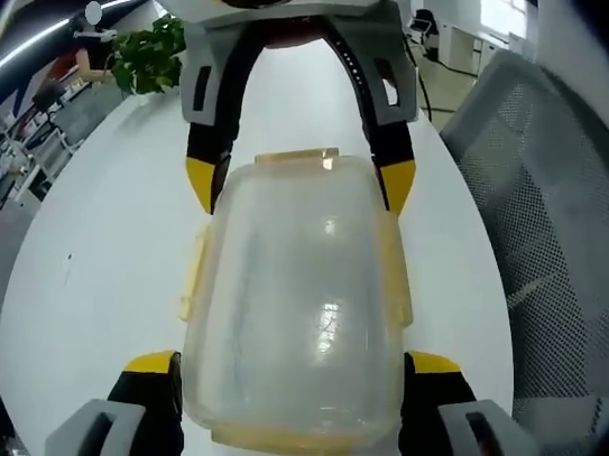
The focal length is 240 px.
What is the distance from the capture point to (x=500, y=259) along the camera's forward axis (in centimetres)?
18.1

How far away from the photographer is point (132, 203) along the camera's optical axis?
0.954ft

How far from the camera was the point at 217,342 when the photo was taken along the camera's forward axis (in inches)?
5.10

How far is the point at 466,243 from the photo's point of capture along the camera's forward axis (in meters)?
0.186

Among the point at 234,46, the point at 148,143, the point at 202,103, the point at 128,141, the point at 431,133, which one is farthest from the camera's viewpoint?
the point at 128,141

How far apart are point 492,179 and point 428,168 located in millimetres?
87

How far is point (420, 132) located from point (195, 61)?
0.294 m

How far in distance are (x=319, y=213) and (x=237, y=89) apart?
0.102 meters

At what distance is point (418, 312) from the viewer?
0.160 m

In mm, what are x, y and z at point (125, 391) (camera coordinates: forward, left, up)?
(54, 69, -61)

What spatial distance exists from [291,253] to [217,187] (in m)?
0.067

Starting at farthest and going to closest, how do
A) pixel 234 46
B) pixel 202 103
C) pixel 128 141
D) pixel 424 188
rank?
pixel 128 141, pixel 424 188, pixel 202 103, pixel 234 46

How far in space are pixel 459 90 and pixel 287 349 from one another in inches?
117.79

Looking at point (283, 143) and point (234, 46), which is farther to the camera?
point (283, 143)

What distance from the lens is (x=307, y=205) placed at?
0.176 metres

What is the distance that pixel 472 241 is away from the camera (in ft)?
0.608

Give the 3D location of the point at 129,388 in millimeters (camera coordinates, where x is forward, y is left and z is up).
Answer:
(57, 69, -61)

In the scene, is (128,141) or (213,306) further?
(128,141)

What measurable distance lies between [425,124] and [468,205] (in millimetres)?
157

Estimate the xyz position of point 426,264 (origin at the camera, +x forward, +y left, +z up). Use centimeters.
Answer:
(18.1, -10.4, -3.0)

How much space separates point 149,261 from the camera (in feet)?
0.734

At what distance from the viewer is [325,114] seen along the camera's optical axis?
13.02 inches

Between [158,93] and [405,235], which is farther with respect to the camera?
[158,93]
